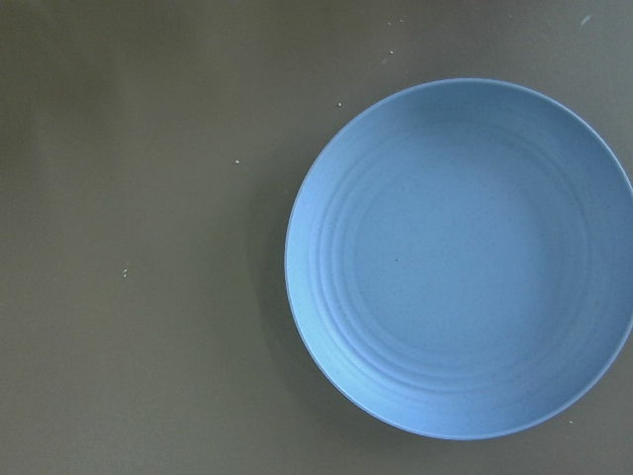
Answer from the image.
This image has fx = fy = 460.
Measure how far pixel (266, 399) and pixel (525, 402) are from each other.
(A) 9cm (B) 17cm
B
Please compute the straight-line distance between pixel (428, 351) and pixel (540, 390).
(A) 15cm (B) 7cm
B
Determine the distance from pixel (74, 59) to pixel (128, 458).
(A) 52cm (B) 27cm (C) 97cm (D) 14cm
B
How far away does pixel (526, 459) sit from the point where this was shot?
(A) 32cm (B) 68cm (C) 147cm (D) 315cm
A
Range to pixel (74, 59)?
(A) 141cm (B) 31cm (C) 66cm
B
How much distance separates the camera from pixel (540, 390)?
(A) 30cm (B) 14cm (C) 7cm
A
